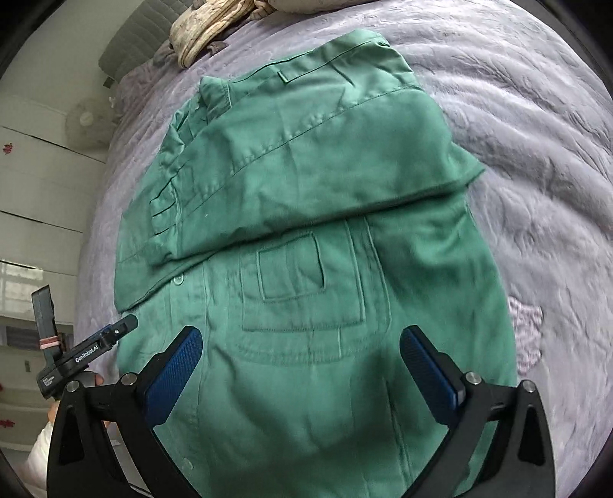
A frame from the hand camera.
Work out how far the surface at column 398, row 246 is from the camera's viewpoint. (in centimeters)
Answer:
About 13.8 cm from the camera.
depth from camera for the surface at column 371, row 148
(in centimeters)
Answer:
It's about 14.4 cm away.
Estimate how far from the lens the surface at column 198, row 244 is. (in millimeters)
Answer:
I'd estimate 229 mm.
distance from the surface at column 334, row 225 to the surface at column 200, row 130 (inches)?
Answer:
Looks like 9.8 in.
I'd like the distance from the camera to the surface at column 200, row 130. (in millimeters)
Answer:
It's 271 mm away.
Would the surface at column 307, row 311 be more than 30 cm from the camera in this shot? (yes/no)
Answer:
No.
